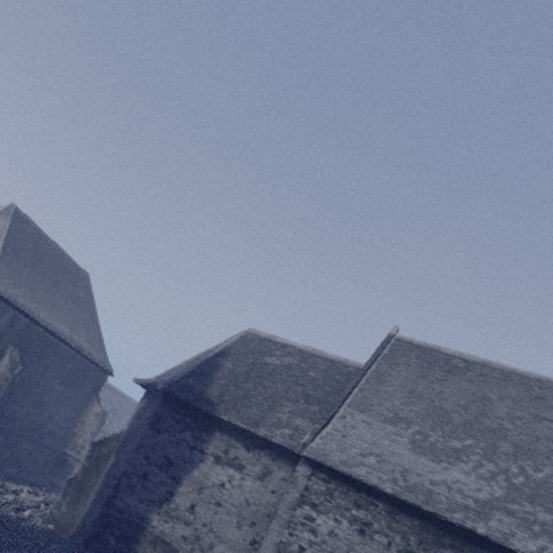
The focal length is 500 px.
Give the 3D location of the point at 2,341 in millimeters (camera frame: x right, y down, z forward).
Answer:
(-12597, 2993, 21256)

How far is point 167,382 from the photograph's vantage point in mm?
18660

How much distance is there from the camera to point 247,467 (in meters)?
16.4

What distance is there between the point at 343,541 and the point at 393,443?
11.6ft

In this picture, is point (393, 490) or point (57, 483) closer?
point (393, 490)

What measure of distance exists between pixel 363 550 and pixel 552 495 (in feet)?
17.6

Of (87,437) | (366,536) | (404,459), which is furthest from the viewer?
(87,437)

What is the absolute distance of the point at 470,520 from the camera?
13.4 metres

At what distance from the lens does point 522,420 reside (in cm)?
1705

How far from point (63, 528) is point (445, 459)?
1497 cm

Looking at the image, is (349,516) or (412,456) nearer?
(349,516)

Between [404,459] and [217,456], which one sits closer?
[404,459]

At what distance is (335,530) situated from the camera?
559 inches

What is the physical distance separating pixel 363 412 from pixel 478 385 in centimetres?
424

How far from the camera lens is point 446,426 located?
16.8m

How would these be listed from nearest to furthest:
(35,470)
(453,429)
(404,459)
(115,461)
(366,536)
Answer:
(366,536) < (404,459) < (453,429) < (115,461) < (35,470)

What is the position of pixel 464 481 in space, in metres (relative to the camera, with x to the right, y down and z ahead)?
(5.31, 6.00, 14.81)

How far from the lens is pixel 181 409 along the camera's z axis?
59.7 ft

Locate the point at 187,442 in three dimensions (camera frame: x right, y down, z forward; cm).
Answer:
(-323, 610, 1741)

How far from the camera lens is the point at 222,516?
15.7 m

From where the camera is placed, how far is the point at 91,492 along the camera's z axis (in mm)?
19242

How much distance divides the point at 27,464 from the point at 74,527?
7105mm

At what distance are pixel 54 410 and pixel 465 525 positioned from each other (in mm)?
20423
